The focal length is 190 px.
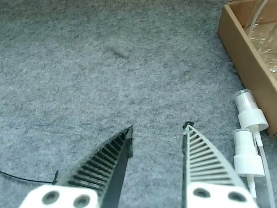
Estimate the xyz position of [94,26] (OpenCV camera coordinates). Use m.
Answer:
(-0.064, -0.114, 0.289)

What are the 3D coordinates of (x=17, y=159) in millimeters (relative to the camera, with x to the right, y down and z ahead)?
(-127, 59, 206)

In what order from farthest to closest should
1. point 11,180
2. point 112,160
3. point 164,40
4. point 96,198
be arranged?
point 164,40 → point 11,180 → point 112,160 → point 96,198

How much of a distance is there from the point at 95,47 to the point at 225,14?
168 millimetres

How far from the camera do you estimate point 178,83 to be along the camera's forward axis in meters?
0.230

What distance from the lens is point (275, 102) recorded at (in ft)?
0.576

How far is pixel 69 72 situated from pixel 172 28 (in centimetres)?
15.1

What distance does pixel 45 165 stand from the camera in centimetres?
20.1

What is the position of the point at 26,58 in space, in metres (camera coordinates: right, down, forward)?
(-0.155, -0.062, 0.271)

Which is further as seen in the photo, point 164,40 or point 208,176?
point 164,40

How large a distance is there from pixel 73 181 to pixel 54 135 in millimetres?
146

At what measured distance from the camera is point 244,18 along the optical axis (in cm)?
24.5

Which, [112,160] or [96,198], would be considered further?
[112,160]

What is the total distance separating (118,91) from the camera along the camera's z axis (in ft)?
0.766

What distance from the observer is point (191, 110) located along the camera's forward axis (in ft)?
0.701

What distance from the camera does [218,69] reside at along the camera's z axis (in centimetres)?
23.5

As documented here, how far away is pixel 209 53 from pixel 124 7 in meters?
0.150

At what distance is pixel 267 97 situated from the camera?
185mm

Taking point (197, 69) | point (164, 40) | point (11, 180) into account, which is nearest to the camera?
point (11, 180)

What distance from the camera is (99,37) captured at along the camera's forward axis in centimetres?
27.8

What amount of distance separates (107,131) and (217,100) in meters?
0.124

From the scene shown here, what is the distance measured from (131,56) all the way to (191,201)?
0.212m
